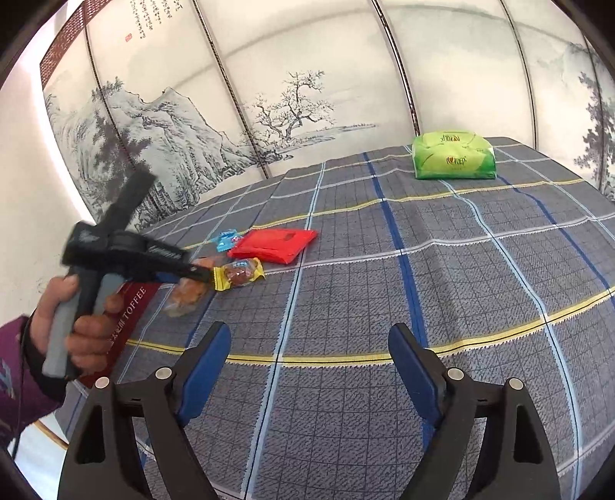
**Question:** What is the distance between the surface at (301, 237) and the surface at (406, 356), measured point to point? A rough figure will do.
**Answer:** They're about 206 mm apart.

**Question:** Please report the distance between the lens and the surface at (242, 315). A rough figure will do.
**Answer:** The camera is 219 mm from the surface at (242, 315).

**Question:** From where the camera sits, does the surface at (406, 356) lie nearer than the surface at (301, 237)? Yes or no?
**Answer:** yes

**Question:** Which of the two, the surface at (305, 414) or the surface at (486, 202), is further from the camera?
**Answer:** The surface at (486, 202) is deeper.

**Question:** What distance separates the surface at (416, 289) from the camera? A rough figure will do.
**Answer:** 175 mm, roughly.

**Question:** Depth estimate for the surface at (321, 307), please. A rough figure will do.
**Answer:** That's 197 mm.

